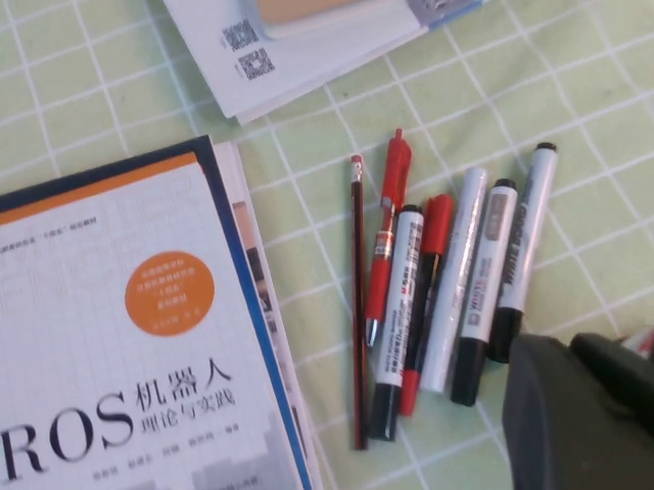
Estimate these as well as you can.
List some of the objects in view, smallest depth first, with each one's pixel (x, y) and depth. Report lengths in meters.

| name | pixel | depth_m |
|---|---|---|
| book | [142, 346] | 0.344 |
| white whiteboard marker | [481, 298] | 0.366 |
| white whiteboard marker | [449, 300] | 0.367 |
| white whiteboard marker | [405, 263] | 0.375 |
| white whiteboard marker | [530, 214] | 0.383 |
| red and black marker | [440, 207] | 0.389 |
| pencil | [357, 194] | 0.400 |
| red pen | [399, 152] | 0.402 |
| white paper booklet | [228, 158] | 0.414 |
| book | [248, 72] | 0.417 |

